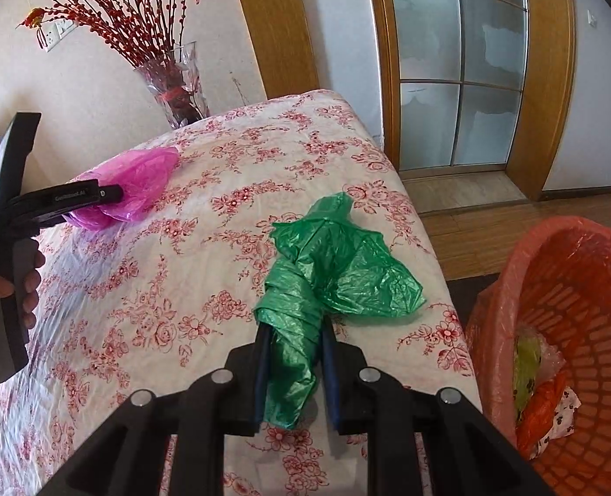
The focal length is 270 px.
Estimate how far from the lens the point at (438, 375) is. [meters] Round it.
0.11 m
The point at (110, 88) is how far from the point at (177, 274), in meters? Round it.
0.88 m
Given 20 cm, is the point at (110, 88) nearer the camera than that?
no
